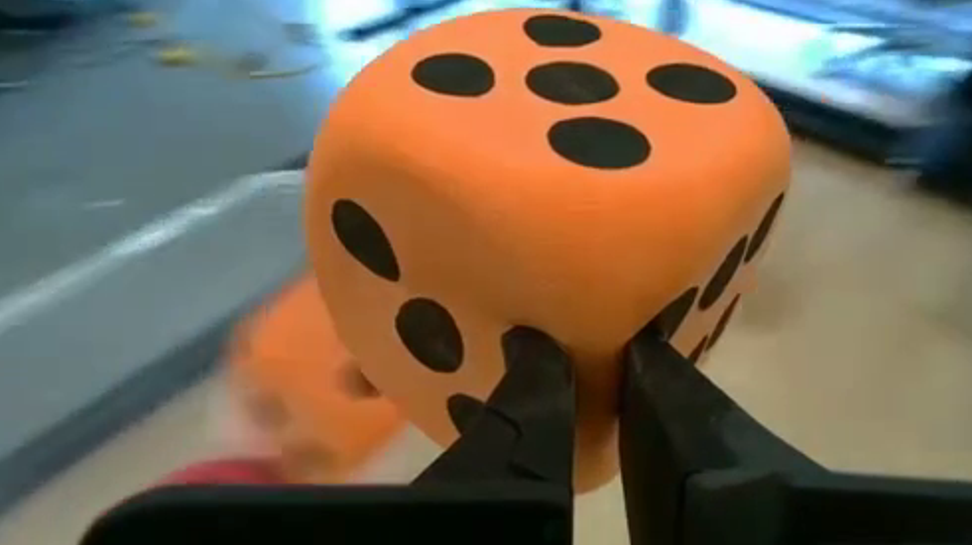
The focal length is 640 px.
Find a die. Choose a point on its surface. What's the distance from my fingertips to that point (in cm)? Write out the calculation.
Where the fingertips would meet: pixel (568, 357), depth ~ 11.0 cm
Die: pixel (550, 169), depth ~ 9.9 cm
Forward = object depth - fingertip depth = 9.9 - 11.0 = -1.1 cm
Right of the fingertips ~ -0.4 cm
Down from the fingertips ~ -3.1 cm
Total distance = sqrt(forward**2 + right**2 + down**2) = sqrt((-1.1)**2 + (-0.4)**2 + (-3.1)**2) = 3.3 cm
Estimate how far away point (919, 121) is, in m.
0.706
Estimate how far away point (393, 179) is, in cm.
10.8
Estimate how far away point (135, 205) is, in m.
1.888
